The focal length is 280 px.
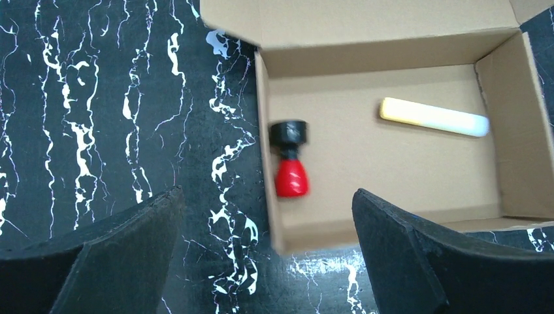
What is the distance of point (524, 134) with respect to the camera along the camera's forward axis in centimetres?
27.3

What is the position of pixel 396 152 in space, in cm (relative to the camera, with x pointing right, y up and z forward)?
(13.8, 0.8, 31.2)

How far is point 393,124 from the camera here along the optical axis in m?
0.32

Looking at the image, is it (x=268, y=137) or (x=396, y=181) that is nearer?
(x=268, y=137)

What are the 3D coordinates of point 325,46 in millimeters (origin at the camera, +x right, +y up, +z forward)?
(52, 108, 271)

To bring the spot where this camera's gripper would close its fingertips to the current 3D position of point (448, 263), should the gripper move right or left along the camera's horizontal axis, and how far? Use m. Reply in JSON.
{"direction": "right", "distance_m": 0.046}

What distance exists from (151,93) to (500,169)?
0.40 meters

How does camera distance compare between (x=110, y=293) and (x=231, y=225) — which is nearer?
(x=110, y=293)

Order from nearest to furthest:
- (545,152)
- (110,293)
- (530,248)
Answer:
(110,293)
(545,152)
(530,248)

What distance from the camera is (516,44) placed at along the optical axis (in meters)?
0.27

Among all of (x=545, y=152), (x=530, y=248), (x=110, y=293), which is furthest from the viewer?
(x=530, y=248)

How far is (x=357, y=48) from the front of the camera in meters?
0.28

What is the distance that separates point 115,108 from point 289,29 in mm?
212

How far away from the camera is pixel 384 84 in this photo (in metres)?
0.32

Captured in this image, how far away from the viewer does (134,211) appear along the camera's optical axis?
0.344ft

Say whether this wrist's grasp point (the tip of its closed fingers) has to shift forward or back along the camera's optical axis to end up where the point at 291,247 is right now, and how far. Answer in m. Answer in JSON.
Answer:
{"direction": "forward", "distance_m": 0.124}

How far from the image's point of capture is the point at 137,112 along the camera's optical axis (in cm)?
31.8

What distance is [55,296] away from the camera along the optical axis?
6.2 cm

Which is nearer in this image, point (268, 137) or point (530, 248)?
point (268, 137)

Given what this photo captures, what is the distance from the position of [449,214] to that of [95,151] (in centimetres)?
39.6

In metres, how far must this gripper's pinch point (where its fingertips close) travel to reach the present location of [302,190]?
0.14

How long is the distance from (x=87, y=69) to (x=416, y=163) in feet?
1.28

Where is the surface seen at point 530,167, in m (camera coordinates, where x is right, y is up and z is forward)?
(0.250, -0.007, 0.270)

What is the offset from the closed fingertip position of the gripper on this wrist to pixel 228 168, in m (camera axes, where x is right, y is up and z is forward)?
(-0.045, 0.008, 0.161)

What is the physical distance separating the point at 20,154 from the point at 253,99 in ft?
0.88

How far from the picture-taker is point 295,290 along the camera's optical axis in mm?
294

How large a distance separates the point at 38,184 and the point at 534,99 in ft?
1.68
